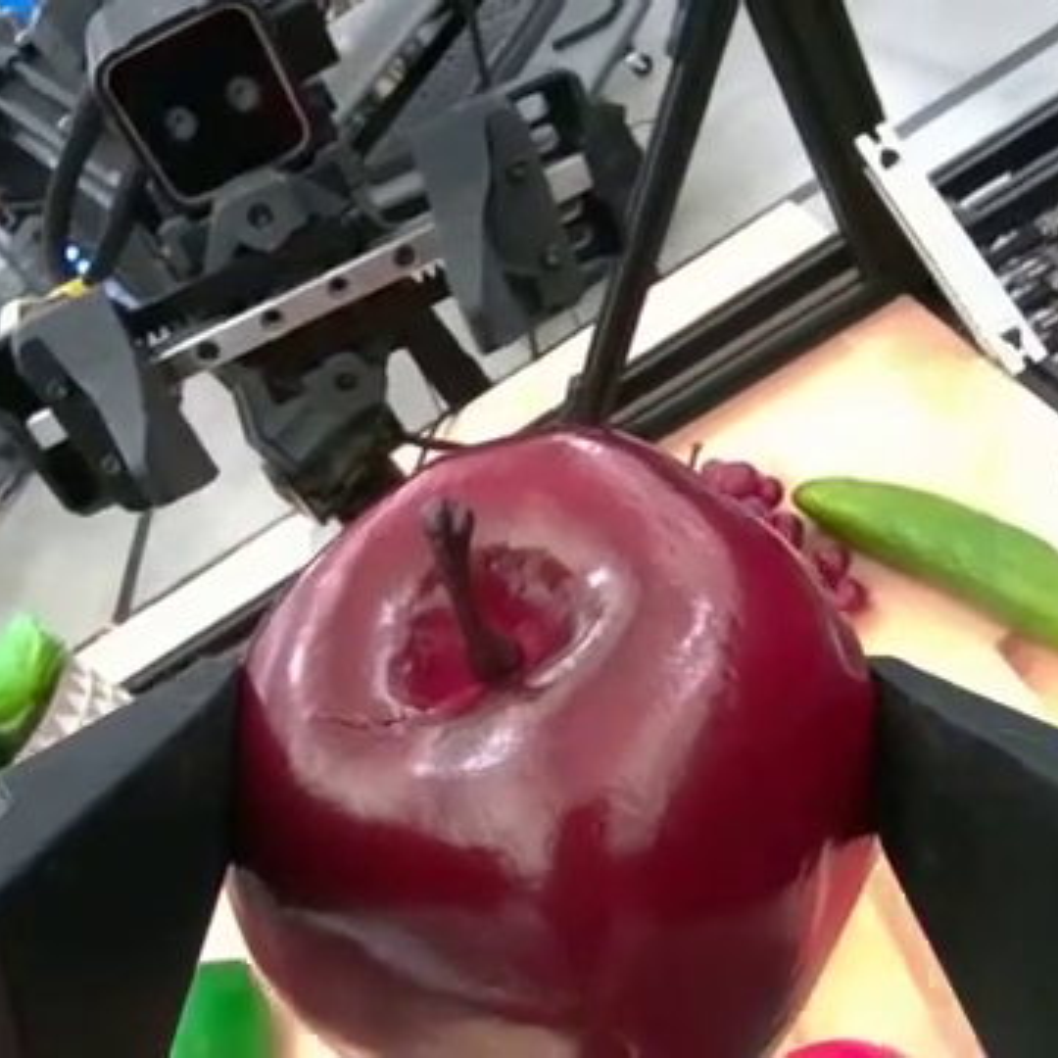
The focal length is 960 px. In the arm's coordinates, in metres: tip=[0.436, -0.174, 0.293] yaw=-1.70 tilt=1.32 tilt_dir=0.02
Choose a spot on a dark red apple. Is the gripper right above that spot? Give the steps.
Dark red apple: pixel (559, 700)
Where the gripper would land: (553, 704)
Gap right in the picture ≈ 0.008 m
Gap up in the picture ≈ -0.017 m
Picture right, in the arm's axes = (cos(yaw), sin(yaw)) = (cos(-1.70), sin(-1.70)) = (-0.129, -0.992)
Picture up, in the arm's axes = (-sin(yaw), cos(yaw)) = (0.992, -0.129)
Move = gap right × picture right + gap up × picture up = 0.008 × (-0.129, -0.992) + (-0.017) × (0.992, -0.129) = (-0.018, -0.006) m
Goal = tip + move = (0.436, -0.174) + (-0.018, -0.006) = (0.418, -0.180) m
Distance to move = √((-0.018)² + (-0.006)²) = 0.019 m
Lined up (within 0.02 m)? 0.019 < 0.02, so yes
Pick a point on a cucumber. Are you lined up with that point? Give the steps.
Cucumber: pixel (950, 545)
Where the gripper would land: (553, 704)
Gap right in the picture ≈ 0.082 m
Gap up in the picture ≈ 0.246 m
Picture right, in the arm's axes = (cos(yaw), sin(yaw)) = (cos(-1.70), sin(-1.70)) = (-0.129, -0.992)
Picture up, in the arm's axes = (-sin(yaw), cos(yaw)) = (0.992, -0.129)
Move = gap right × picture right + gap up × picture up = 0.082 × (-0.129, -0.992) + 0.246 × (0.992, -0.129) = (0.233, -0.113) m
Goal = tip + move = (0.436, -0.174) + (0.233, -0.113) = (0.669, -0.287) m
Distance to move = √(0.233² + (-0.113)²) = 0.259 m
Lined up (within 0.02 m)? 0.259 ≥ 0.02, so no
